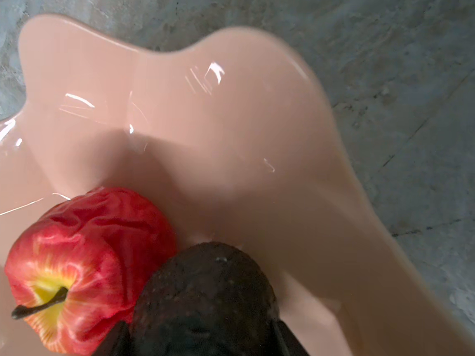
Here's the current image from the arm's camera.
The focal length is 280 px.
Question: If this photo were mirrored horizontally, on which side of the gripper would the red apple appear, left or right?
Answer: right

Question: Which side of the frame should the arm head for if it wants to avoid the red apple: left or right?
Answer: right

